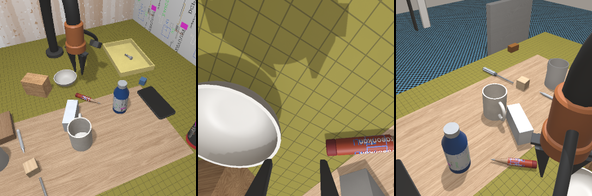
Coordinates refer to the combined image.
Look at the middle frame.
Q1. What's the z-distance of the marker at pixel (370,144) from the camera? In centimetres, please.
A1. 17.2 cm

Q2. Camera distance of the bowl at pixel (224,123)? In centimetres, please.
A2. 19.3 cm

Q3. If you measured straight from the marker at pixel (370,144) to the bowl at pixel (224,123) with a ruler, what would you get? In centimetres, please.
A3. 15.2 cm

Q4. What is the distance between the camera and the point at (206,186)? In centimetres, please.
A4. 19.3 cm

Q5. How far does the camera sit from the point at (216,121)? In centimetres, please.
A5. 19.1 cm

Q6. From the camera, how far is the point at (303,142)? In centimetres, please.
A6. 20.2 cm

Q7. How far away does the point at (222,98) sit from the point where this was shot? In centimetres, please.
A7. 17.4 cm

Q8. Estimate how far from the lens the point at (202,165) is. In centimetres, please.
A8. 22.7 cm

